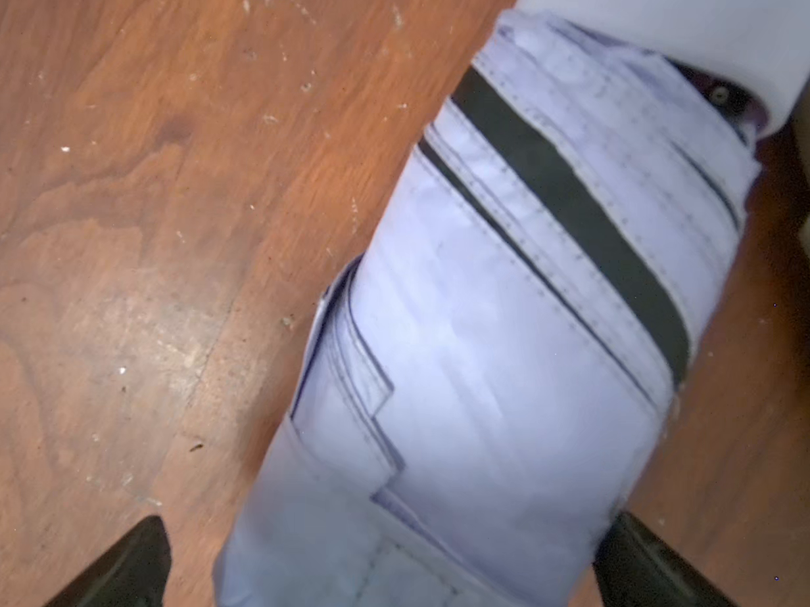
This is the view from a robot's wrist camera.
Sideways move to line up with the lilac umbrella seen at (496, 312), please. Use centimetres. 1.7 right
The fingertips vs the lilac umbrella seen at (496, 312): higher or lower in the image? lower
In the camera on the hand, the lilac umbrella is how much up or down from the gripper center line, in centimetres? 5.2 up
